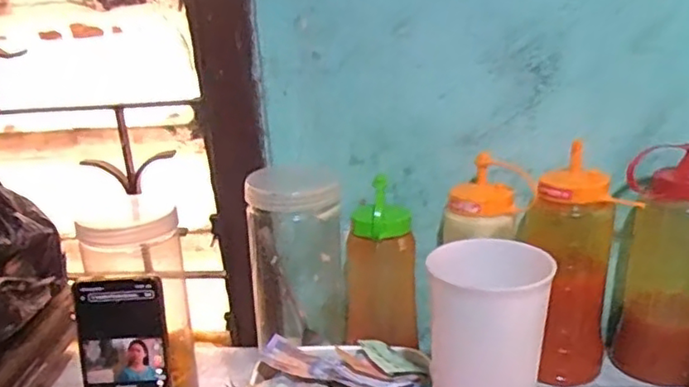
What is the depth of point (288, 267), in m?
0.61
